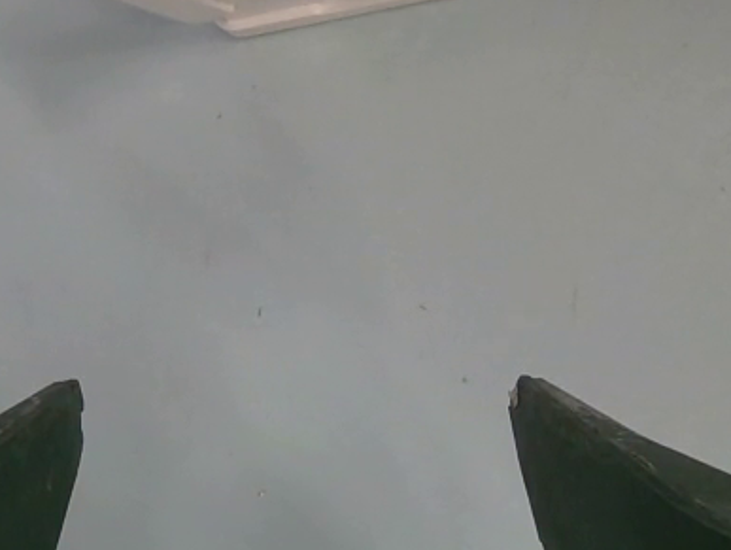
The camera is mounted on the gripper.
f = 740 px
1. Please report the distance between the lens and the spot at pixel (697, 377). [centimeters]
Around 22.3 centimeters.
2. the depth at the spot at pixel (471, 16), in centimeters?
23.8 centimeters from the camera.
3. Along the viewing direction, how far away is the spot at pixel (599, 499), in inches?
The depth is 4.3 inches.
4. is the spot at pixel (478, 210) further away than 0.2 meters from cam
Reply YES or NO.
YES
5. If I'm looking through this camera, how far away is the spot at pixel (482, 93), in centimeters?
It's roughly 23.7 centimeters from the lens.
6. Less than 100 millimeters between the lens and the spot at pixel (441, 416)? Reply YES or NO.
NO
